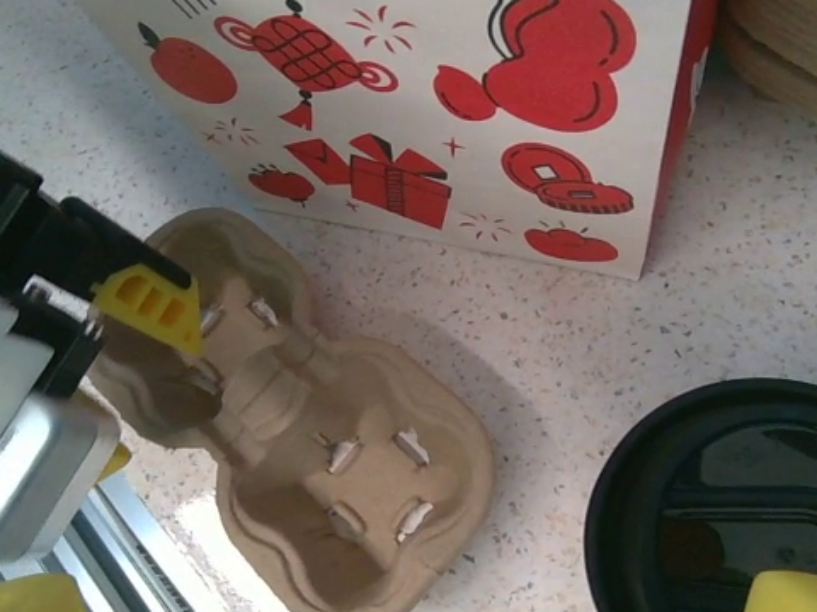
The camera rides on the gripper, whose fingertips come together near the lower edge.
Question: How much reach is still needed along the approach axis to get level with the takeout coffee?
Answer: Approximately 5 centimeters.

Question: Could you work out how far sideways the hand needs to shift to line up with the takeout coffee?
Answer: Right by 8 centimeters.

